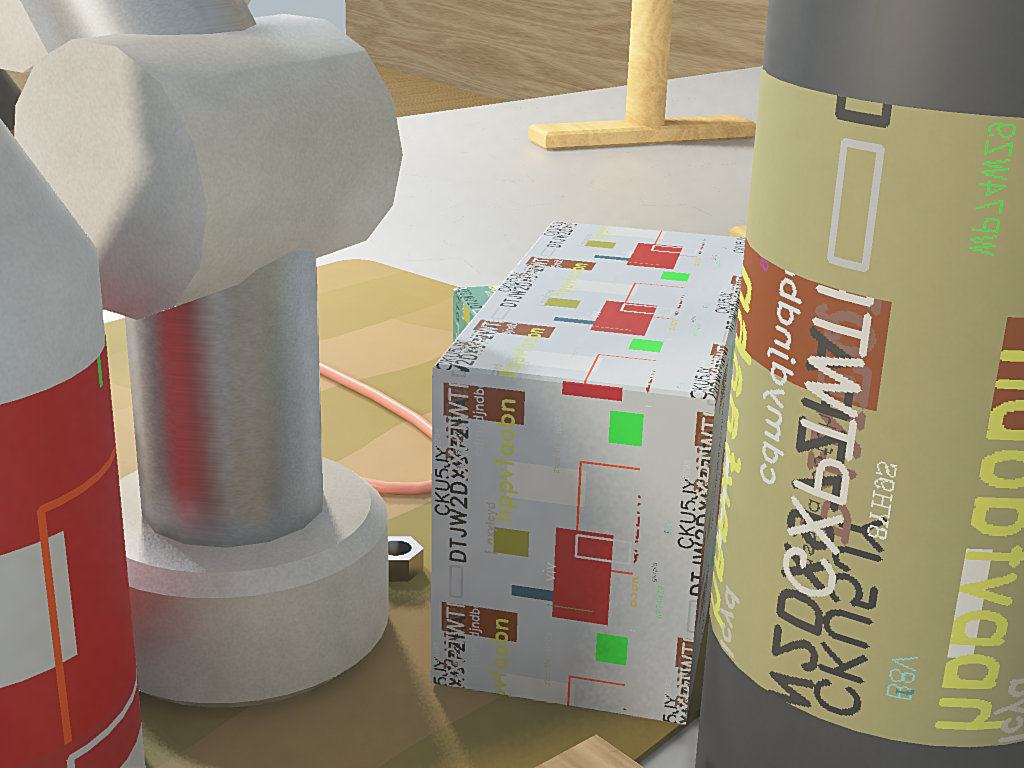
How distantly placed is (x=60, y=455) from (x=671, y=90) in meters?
0.946

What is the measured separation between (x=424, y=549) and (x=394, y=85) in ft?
14.899

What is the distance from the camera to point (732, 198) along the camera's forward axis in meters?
0.767

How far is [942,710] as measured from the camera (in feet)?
0.756

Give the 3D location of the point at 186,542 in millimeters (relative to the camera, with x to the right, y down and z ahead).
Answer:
(-73, 36, 298)

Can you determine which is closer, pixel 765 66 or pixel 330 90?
pixel 765 66

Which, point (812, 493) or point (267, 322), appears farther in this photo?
point (267, 322)

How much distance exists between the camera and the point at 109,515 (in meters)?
0.243

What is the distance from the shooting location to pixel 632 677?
297mm

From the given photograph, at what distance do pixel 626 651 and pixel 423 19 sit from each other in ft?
15.626

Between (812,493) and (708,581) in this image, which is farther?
(708,581)

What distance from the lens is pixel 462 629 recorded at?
30.3 cm

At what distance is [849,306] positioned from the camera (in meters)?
0.213

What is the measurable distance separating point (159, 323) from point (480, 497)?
3.07 inches

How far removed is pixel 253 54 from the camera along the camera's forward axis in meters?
0.269

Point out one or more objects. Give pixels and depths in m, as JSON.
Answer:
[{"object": "box", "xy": [585, 471], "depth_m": 0.281}]

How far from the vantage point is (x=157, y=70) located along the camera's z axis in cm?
24.9

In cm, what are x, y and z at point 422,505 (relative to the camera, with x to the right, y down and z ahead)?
(-2.7, 3.6, 39.5)
